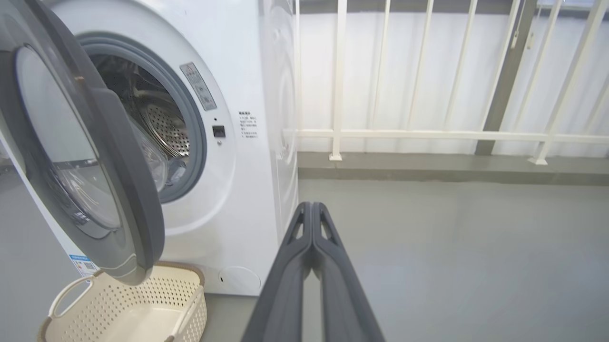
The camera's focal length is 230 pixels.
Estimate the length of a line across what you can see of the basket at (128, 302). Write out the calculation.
Real span ≈ 29.5 cm
Edges: (53, 302), (205, 302)
Apparent span = 205 − 53 = 152 px
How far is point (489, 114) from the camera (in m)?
1.133
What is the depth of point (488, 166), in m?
1.145
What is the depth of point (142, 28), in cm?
35.0
